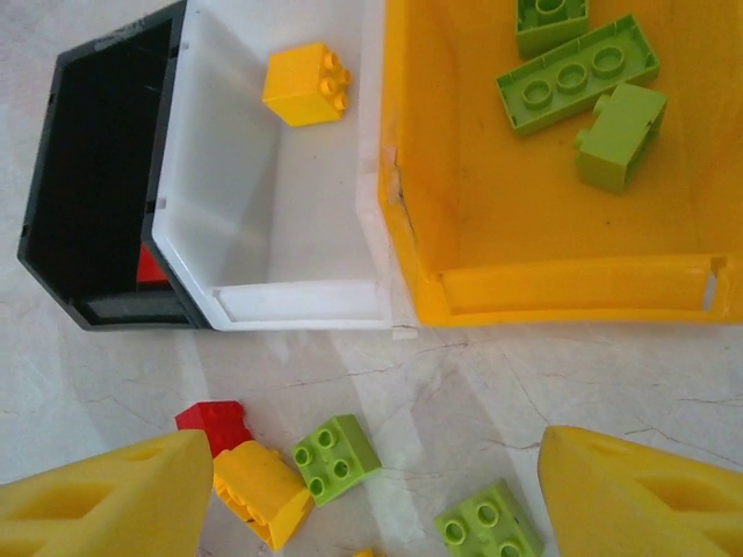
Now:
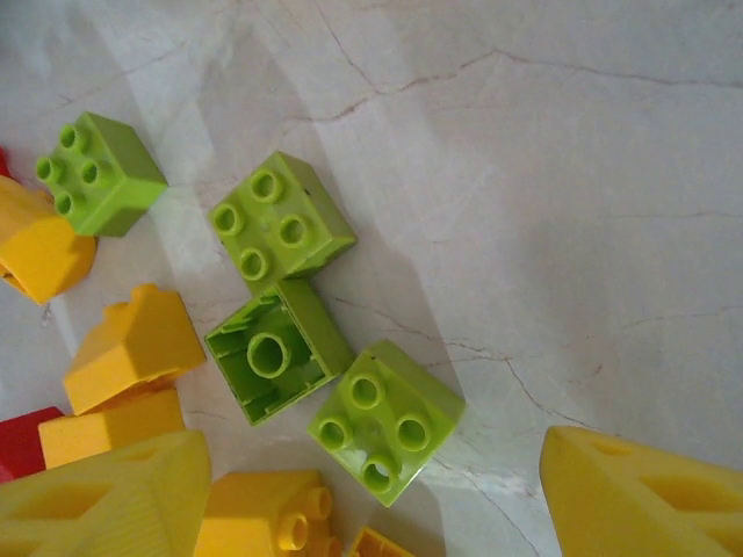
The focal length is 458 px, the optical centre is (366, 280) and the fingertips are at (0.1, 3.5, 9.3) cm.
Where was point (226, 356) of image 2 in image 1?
out of view
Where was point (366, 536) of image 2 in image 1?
out of view
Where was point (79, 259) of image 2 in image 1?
[304, 514]
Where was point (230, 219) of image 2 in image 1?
[457, 533]
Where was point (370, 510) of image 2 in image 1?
out of view
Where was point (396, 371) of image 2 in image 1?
out of view
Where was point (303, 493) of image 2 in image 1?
out of view
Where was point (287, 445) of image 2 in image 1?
out of view
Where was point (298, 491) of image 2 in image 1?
out of view
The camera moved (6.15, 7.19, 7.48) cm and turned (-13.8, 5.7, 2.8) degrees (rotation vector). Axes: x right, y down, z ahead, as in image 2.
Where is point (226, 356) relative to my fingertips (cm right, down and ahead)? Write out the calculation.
Match in image 1: out of view, so can't triangulate
Depth by eye ≈ 13.7 cm
Right of the camera = (x - centre x) · depth / focal length = (226 - 366) · 13.7 / 458 = -4.2 cm
Down from the camera = (y - centre y) · depth / focal length = (356 - 280) · 13.7 / 458 = 2.3 cm
From the fingertips = (right, down, depth) - fingertips = (-4.2, 2.3, 13.7) - (0.1, 3.5, 9.3) = (-4.3, -1.2, 4.4) cm
Between the fingers? no
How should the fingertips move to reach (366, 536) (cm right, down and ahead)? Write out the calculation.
Match in image 1: out of view, so can't triangulate
Depth by eye ≈ 13.8 cm
Right of the camera = (x - centre x) · depth / focal length = (366 - 366) · 13.8 / 458 = 0.0 cm
Down from the camera = (y - centre y) · depth / focal length = (536 - 280) · 13.8 / 458 = 7.7 cm
From the fingertips = (right, down, depth) - fingertips = (0.0, 7.7, 13.8) - (0.1, 3.5, 9.3) = (-0.1, 4.2, 4.5) cm
Between the fingers? no
